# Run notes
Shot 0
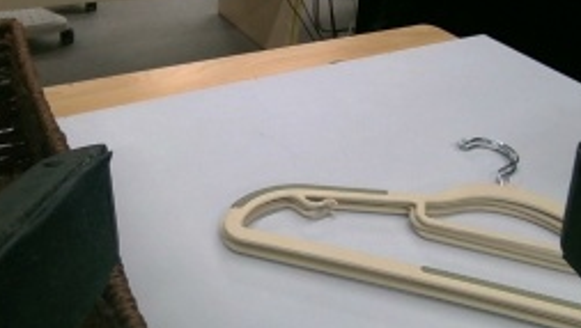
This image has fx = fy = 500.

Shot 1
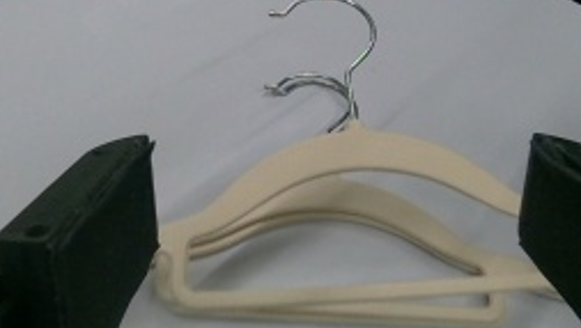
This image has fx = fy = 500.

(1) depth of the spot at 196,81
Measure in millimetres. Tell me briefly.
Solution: The camera is 297 millimeters from the spot at 196,81.
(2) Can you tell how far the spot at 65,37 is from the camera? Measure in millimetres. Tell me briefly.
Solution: Estimated at 306 millimeters.
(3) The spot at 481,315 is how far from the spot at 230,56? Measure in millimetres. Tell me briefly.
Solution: Best guess: 205 millimeters.
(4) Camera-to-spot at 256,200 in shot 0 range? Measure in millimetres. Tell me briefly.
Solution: Close to 375 millimeters.
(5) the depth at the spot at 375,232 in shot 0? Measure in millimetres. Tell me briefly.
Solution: 372 millimeters or so.
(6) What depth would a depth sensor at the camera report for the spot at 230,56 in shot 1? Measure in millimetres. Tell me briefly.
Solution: Its depth is about 315 millimeters.
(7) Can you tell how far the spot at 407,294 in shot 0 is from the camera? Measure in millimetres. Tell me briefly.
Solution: About 329 millimeters.
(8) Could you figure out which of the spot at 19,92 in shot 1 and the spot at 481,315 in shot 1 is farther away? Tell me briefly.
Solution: The spot at 19,92 in shot 1 is the farther one.
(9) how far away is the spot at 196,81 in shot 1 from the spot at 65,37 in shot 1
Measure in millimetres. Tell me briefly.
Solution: 90 millimeters
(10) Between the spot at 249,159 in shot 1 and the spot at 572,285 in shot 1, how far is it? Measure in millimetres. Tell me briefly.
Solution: Looks like 195 millimeters.
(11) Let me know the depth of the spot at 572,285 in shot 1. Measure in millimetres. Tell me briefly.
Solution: That's 85 millimeters.
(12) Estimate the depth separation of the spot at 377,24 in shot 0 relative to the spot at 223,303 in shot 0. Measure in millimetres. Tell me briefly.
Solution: Around 1292 millimeters, I think.
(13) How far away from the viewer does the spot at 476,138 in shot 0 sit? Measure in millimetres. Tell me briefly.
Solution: Roughly 495 millimeters.
